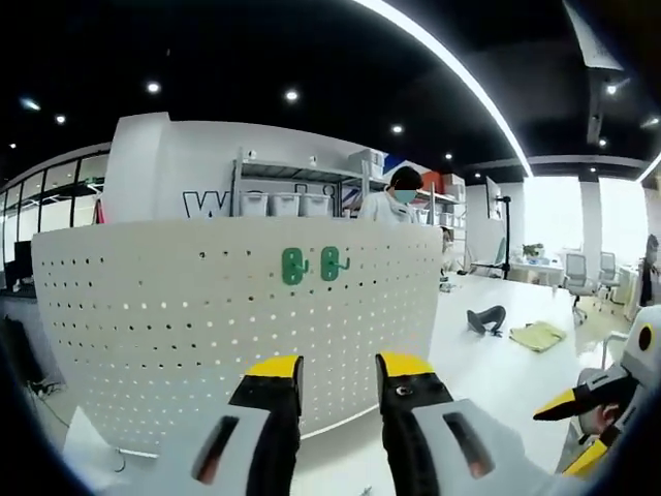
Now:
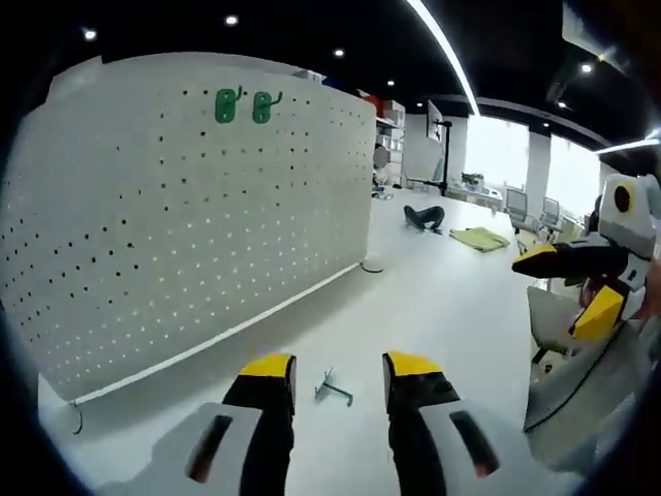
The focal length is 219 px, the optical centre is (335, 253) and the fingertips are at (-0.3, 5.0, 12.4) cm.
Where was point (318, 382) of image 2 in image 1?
[356, 493]
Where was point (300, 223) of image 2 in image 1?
[364, 350]
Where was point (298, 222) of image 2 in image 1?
[363, 349]
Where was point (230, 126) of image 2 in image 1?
[299, 287]
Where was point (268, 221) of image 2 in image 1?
[334, 351]
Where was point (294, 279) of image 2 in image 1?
[353, 395]
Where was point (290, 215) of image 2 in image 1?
[355, 344]
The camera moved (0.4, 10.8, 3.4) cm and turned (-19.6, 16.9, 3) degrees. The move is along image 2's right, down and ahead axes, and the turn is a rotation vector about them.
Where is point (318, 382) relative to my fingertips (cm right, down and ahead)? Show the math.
Same point in image 1: (356, 493)
Lens distortion: too large to triangulate
Depth by eye ≈ 23.4 cm
Right of the camera ≈ -2.2 cm
Down from the camera ≈ 15.8 cm
From the fingertips = (right, down, depth) − fingertips = (-2.2, 15.8, 23.4) − (-0.3, 5.0, 12.4) = (-1.9, 10.8, 11.0) cm
Would closing now pinch that exact spot? no
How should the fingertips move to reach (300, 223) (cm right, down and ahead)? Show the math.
Same point in image 1: (364, 350)
Lens distortion: too large to triangulate
Depth by eye ≈ 34.1 cm
Right of the camera ≈ -5.7 cm
Down from the camera ≈ -4.6 cm
From the fingertips = (right, down, depth) − fingertips = (-5.7, -4.6, 34.1) − (-0.3, 5.0, 12.4) = (-5.4, -9.6, 21.7) cm
Would closing now pinch that exact spot? no
